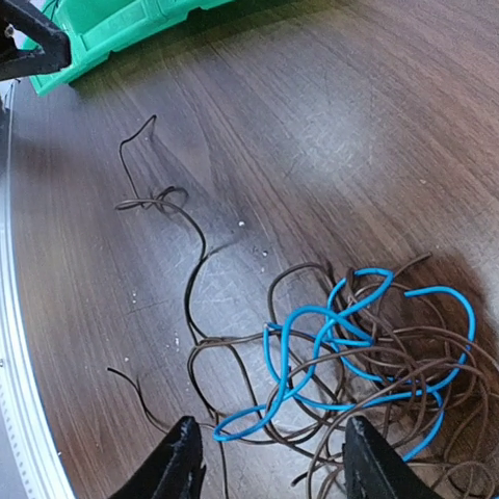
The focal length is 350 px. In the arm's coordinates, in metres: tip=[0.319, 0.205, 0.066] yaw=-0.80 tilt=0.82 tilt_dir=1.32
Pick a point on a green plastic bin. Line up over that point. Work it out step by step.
Green plastic bin: pixel (101, 26)
Going straight down, the gripper lands at: (331, 406)
Gap right in the picture: about -0.163 m
Gap up in the picture: about 0.280 m
Picture right, in the arm's axes = (cos(yaw), sin(yaw)) = (cos(-0.80), sin(-0.80)) = (0.697, -0.717)
Picture up, in the arm's axes = (-sin(yaw), cos(yaw)) = (0.717, 0.697)
Move = gap right * picture right + gap up * picture up = -0.163 * (0.697, -0.717) + 0.280 * (0.717, 0.697) = (0.087, 0.312) m
Goal = tip + move = (0.319, 0.205) + (0.087, 0.312) = (0.406, 0.517) m
Length of the move = sqrt(0.087^2 + 0.312^2) = 0.324 m
Lined up to begin with (within 0.02 m)? 0.324 >= 0.02, so no
